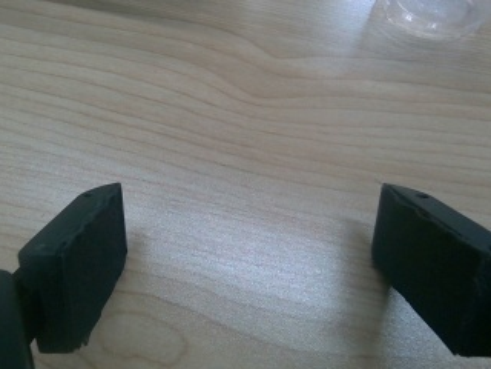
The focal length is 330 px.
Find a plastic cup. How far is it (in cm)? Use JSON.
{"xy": [439, 19], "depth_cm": 15.6}
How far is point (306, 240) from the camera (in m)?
0.11
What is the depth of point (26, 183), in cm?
11.6
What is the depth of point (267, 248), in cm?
10.5
